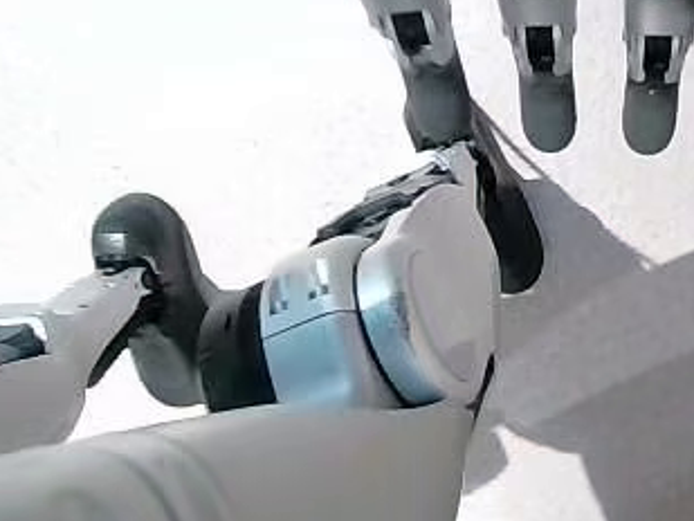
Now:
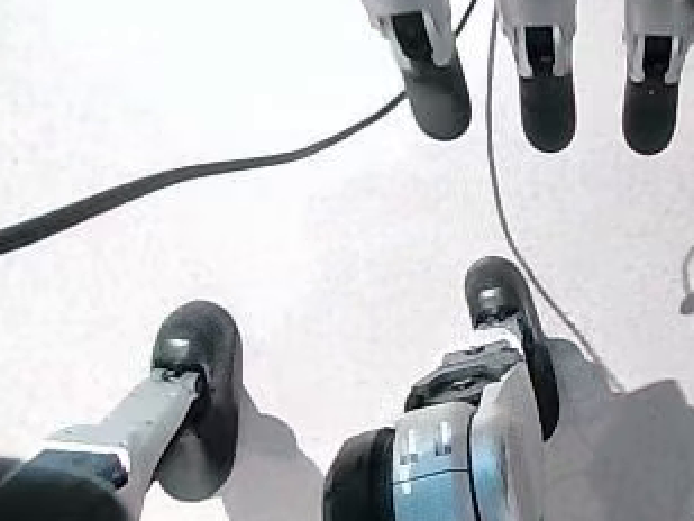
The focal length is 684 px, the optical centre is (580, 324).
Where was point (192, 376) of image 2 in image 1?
[136, 270]
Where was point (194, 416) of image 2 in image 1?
[150, 311]
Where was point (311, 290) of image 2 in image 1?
[254, 166]
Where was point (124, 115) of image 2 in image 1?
[3, 5]
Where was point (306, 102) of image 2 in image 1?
out of view
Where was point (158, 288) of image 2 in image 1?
[99, 195]
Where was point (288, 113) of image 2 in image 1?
out of view
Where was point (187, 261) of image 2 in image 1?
[119, 159]
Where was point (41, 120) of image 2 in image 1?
out of view
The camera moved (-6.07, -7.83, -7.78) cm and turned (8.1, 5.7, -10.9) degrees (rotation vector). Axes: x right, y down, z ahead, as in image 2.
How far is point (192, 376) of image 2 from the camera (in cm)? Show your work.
Match in image 1: (136, 270)
Lens distortion: too large to triangulate
Depth by eye ~ 59.3 cm
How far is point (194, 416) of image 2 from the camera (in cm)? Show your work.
Match in image 1: (150, 311)
Lens distortion: too large to triangulate
Depth by eye ~ 60.1 cm
